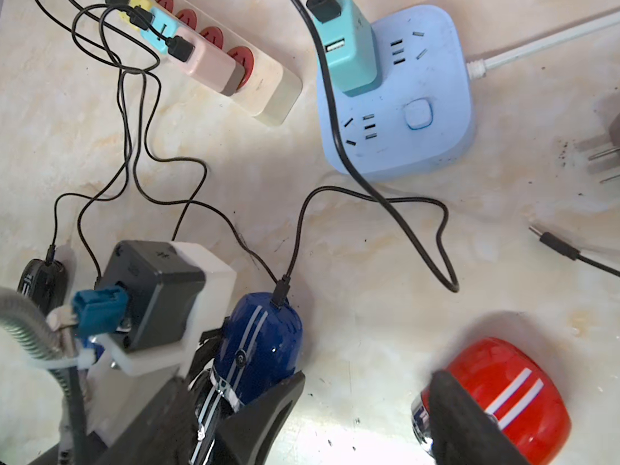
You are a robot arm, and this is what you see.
Aiming the tool tip at the red shaver @ column 511, row 400 without moving forward requires 0.097 m to the right and 0.081 m down.
Aiming the tool tip at the teal adapter @ column 347, row 42 without moving forward requires 0.020 m to the right and 0.060 m up.
Aiming the tool tip at the light blue power block @ column 413, row 116 without moving forward requires 0.062 m to the right and 0.020 m up.
The light blue power block @ column 413, row 116 lies ahead of the gripper tips, along the gripper axis, by 0.160 m.
Depth-wise, along the approach, the teal adapter @ column 347, row 42 lies in front of the fingers by 0.160 m.
